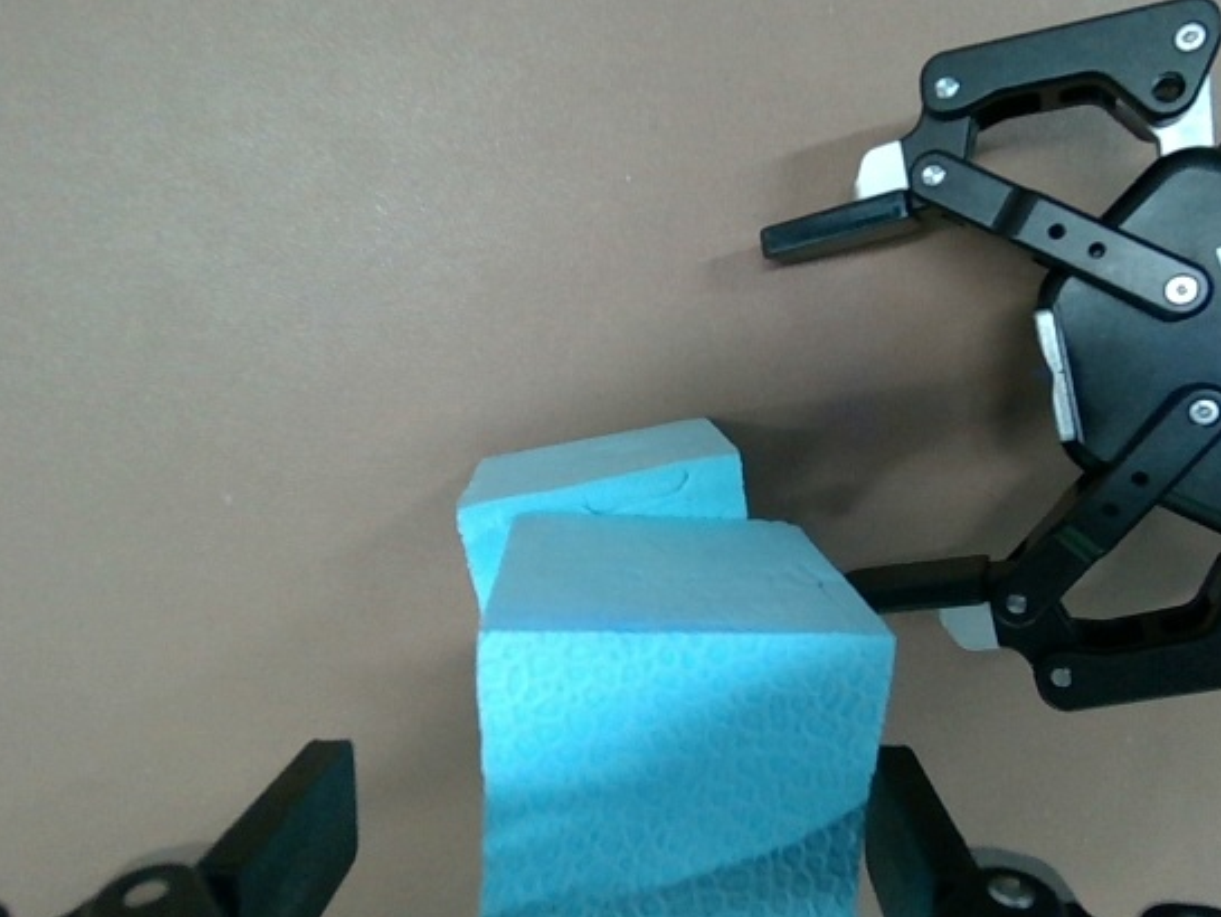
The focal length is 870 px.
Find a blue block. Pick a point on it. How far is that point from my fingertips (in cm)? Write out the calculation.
Where the fingertips would meet: pixel (614, 764), depth ≈ 16.4 cm
Blue block: pixel (685, 674), depth ≈ 12.5 cm
Ahead = object depth − fingertip depth = 12.5 − 16.4 = -3.9 cm
Right of the fingertips ≈ 1.3 cm
Down from the fingertips ≈ -2.8 cm
Distance = √(ahead² + right² + down²) = √((-3.9)² + 1.3² + (-2.8)²) = 5.0 cm
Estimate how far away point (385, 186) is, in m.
0.223
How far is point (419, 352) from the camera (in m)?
0.230
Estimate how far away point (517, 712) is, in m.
0.123
